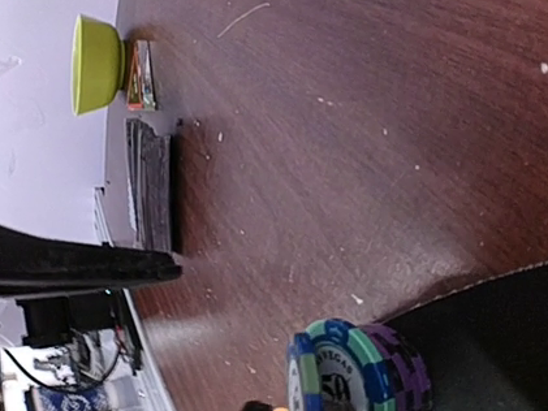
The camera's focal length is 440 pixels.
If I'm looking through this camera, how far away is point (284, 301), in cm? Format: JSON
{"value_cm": 18.5}
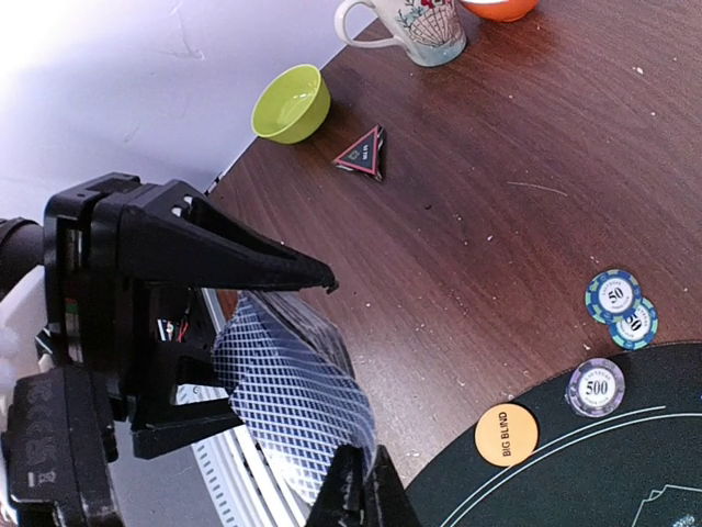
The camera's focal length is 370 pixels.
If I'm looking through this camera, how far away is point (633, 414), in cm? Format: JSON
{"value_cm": 20.0}
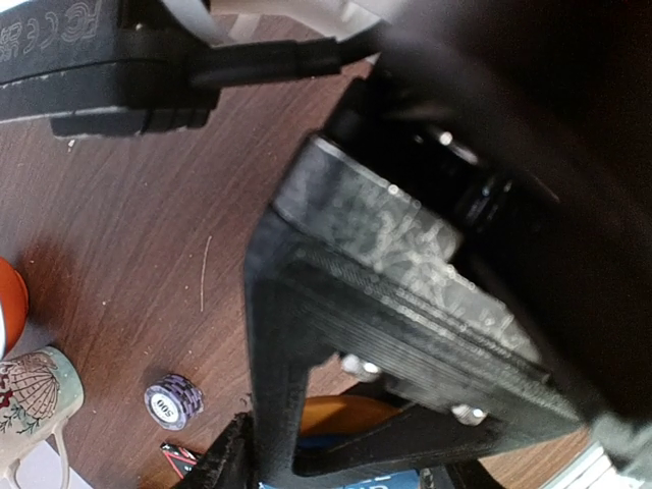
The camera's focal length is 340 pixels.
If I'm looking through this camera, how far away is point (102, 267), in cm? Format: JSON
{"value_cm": 23.8}
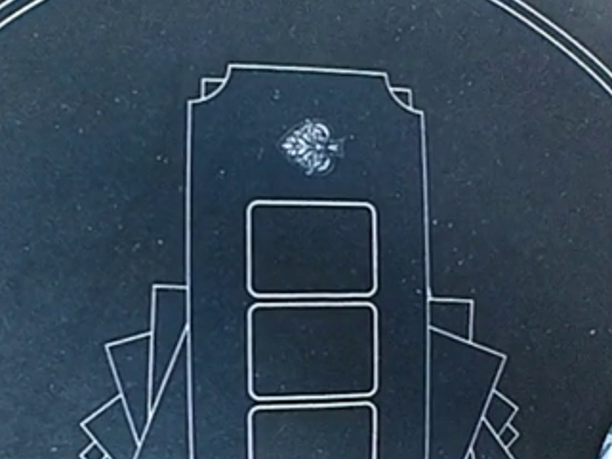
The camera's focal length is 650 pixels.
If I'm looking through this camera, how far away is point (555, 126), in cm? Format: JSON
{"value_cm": 25.2}
